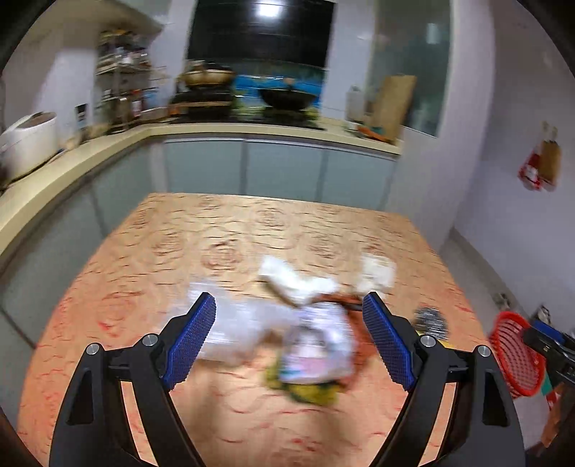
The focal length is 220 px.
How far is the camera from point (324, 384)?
0.160 meters

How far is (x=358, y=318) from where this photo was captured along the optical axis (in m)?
0.199

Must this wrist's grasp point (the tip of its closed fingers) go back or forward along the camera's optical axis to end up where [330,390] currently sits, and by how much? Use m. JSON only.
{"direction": "forward", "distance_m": 0.029}

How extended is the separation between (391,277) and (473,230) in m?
2.235

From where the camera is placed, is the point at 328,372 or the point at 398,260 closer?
the point at 328,372

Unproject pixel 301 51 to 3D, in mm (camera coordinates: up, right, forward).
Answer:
(1120, 85, 971)

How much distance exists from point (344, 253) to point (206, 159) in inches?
30.25

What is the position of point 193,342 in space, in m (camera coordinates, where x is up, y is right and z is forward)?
(-0.045, -0.040, 0.082)

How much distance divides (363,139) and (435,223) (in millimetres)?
547

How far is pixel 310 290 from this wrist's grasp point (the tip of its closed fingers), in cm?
12.0

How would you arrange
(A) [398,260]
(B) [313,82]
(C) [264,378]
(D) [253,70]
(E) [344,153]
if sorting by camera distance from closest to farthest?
(C) [264,378], (A) [398,260], (E) [344,153], (D) [253,70], (B) [313,82]

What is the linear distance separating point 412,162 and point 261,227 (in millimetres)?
862

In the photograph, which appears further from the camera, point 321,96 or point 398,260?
point 321,96

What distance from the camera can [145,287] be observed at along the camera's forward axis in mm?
247

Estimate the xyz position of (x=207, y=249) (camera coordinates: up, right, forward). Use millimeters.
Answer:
(-16, -123, 328)

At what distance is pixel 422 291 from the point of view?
0.998 ft

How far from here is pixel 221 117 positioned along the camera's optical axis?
910 mm

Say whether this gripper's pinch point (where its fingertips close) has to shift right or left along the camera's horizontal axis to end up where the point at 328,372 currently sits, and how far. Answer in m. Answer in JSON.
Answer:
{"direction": "right", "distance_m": 0.032}

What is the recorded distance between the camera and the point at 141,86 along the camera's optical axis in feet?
2.956

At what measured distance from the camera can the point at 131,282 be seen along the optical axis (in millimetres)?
247

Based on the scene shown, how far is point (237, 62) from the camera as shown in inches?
40.27

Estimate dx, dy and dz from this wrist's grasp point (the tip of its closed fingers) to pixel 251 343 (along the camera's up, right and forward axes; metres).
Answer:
(-0.059, -0.031, 0.051)

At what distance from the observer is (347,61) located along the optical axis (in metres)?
1.089

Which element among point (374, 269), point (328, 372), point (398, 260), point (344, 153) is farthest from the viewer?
point (344, 153)

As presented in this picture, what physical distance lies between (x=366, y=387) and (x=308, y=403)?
6.4cm

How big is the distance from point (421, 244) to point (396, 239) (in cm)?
7.0

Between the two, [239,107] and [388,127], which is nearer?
[388,127]
